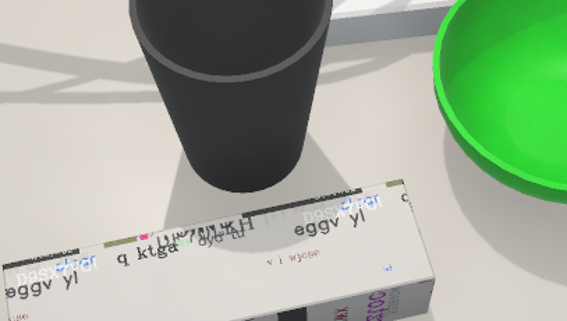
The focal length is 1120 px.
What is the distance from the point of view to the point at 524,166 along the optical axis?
1.722 feet

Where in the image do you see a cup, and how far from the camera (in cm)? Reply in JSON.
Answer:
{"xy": [234, 27], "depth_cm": 51.3}

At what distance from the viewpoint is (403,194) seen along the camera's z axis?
48.0 cm

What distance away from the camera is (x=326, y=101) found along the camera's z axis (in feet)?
1.81

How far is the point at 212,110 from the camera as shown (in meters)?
0.45

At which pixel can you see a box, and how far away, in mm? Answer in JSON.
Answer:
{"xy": [216, 289], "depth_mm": 459}

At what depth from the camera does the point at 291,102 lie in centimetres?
45.9

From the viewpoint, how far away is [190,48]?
1.672 ft
